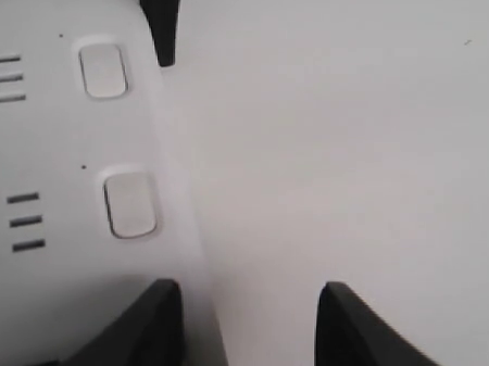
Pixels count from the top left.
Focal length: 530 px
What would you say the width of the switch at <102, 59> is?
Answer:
About 0.5 in.
